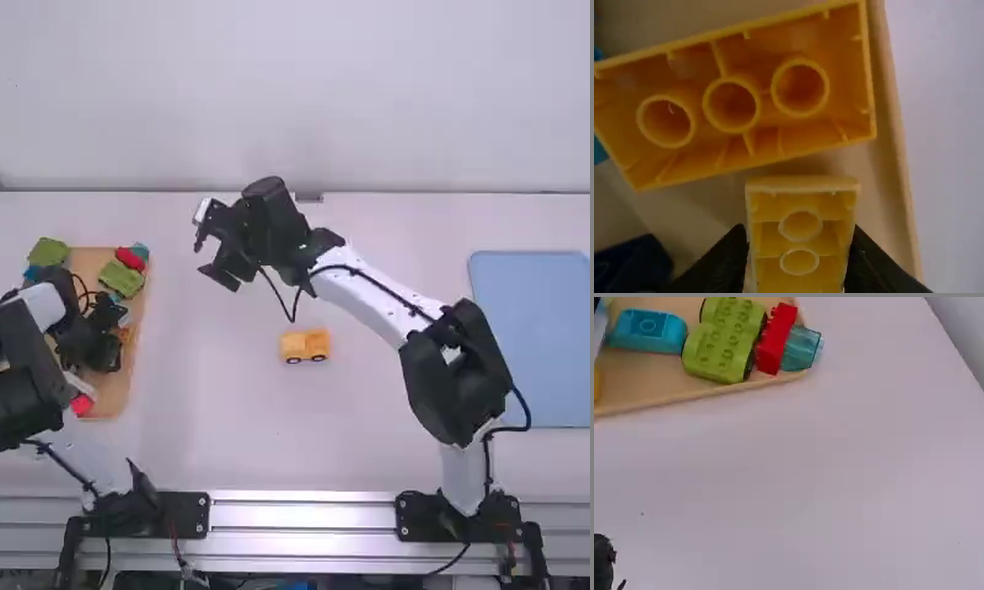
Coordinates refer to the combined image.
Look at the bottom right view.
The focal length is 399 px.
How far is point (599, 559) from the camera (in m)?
0.09
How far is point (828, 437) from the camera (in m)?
0.36
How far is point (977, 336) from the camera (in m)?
0.45
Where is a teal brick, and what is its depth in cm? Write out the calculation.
Location: (802, 348)
Edge pixels: (794, 371), (809, 329)
Span in pixels = √((809 − 794)² + (371 − 329)²) = 45 px
True span ≈ 4.2 cm
Depth = focal length × true span / span in pixels = 399 × 4.2 / 45 = 37.2 cm
